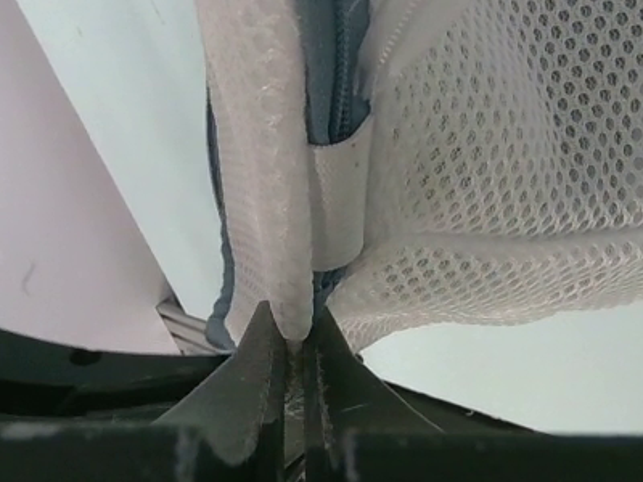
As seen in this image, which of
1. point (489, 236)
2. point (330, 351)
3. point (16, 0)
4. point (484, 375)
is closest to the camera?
point (330, 351)

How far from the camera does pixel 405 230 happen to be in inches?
5.67

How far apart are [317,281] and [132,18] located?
401 millimetres

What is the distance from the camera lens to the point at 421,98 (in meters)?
0.14

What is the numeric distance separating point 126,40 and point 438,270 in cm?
42.1

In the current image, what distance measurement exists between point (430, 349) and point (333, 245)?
311 millimetres

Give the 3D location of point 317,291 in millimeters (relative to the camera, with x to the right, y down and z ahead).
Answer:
(-1, 10, 132)

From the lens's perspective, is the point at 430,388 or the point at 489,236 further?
the point at 430,388

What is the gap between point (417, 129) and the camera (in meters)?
0.14

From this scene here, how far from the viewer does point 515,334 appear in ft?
1.19

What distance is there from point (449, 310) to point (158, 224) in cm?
53.2

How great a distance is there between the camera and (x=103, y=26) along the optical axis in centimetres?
50.1

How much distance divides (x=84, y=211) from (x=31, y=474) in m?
0.74

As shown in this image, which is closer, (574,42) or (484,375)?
(574,42)

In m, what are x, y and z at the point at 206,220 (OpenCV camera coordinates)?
(-0.105, -0.019, 0.559)

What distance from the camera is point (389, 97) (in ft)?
0.44

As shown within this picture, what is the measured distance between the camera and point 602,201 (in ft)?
0.50

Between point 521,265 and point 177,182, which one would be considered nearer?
point 521,265

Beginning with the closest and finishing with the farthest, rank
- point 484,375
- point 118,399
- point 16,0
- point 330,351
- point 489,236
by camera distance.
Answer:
point 330,351 → point 489,236 → point 118,399 → point 484,375 → point 16,0

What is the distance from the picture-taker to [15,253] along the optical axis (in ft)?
2.21

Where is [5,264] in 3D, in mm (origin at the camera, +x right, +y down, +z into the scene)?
(-348, 25, 666)

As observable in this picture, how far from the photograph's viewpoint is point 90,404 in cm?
17.0

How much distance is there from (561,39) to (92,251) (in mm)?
668
